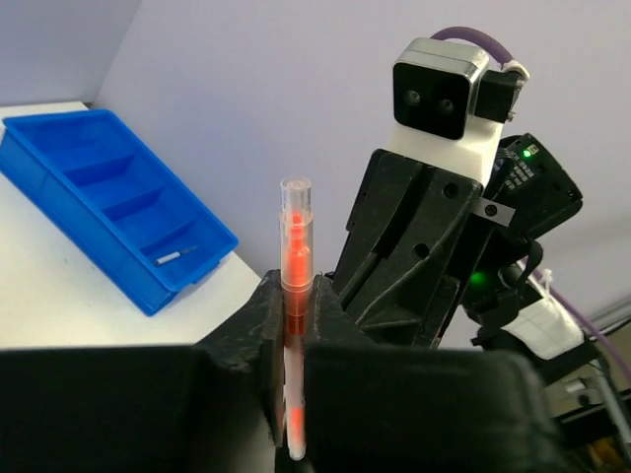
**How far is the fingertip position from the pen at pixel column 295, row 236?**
about 4.3 centimeters

